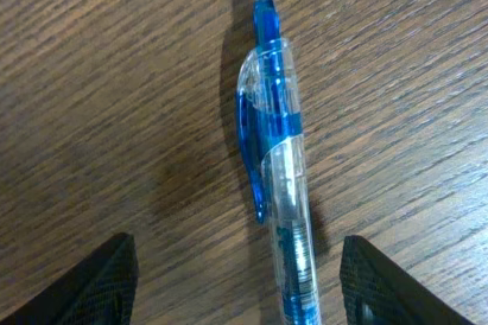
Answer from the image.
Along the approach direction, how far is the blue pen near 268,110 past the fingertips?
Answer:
1.1 centimetres
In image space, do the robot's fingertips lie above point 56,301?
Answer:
yes
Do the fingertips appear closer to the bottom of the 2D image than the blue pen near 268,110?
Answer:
yes
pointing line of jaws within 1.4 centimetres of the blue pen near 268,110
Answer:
no
